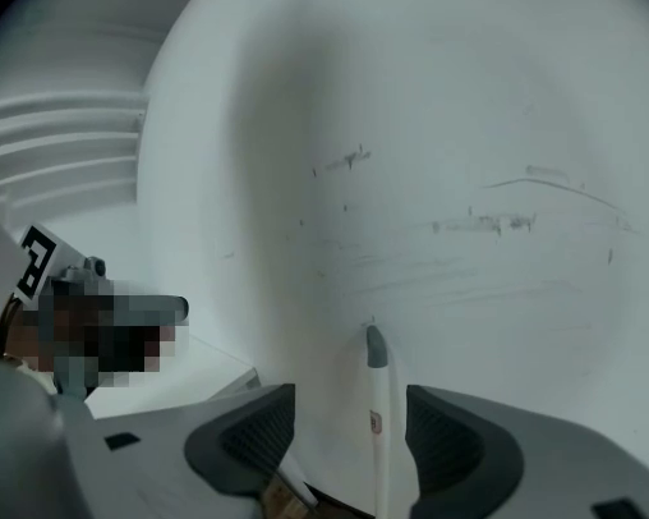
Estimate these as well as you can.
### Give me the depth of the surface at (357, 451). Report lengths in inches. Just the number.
10

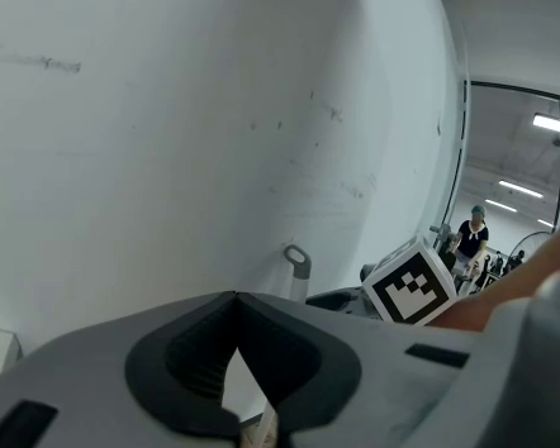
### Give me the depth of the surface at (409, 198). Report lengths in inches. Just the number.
23

